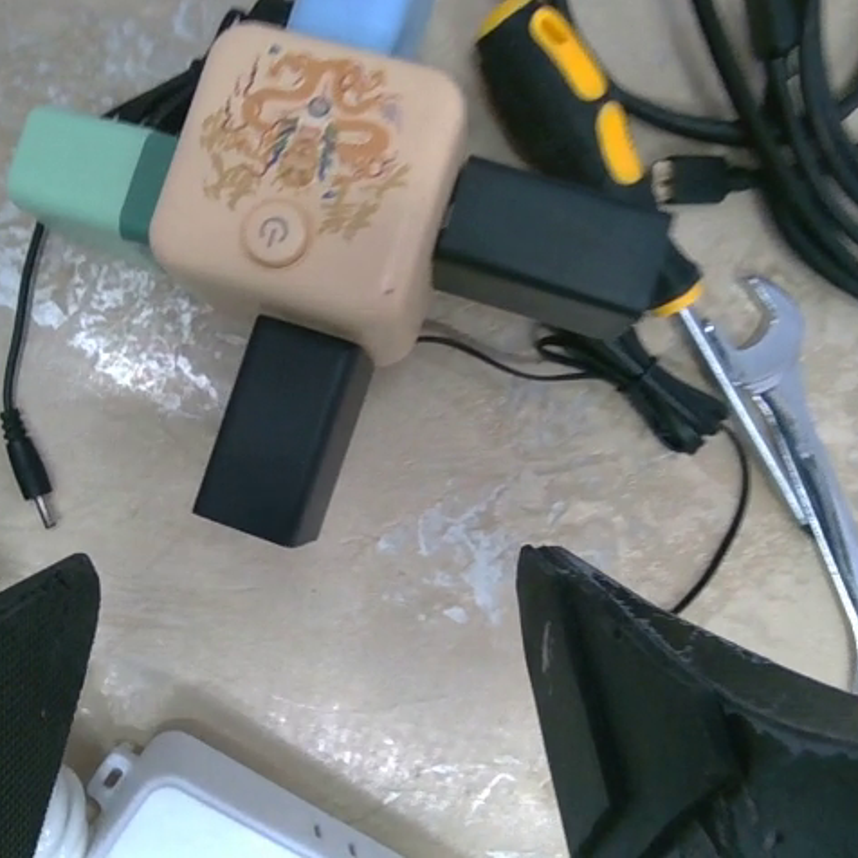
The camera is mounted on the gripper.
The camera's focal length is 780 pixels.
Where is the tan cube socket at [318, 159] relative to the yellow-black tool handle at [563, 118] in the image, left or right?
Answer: Left
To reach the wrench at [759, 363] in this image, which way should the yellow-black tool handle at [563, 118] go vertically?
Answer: Down
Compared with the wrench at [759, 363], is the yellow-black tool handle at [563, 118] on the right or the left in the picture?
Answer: Left
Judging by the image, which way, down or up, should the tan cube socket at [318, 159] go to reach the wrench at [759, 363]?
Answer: Down
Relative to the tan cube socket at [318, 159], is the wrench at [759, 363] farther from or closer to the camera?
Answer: Farther
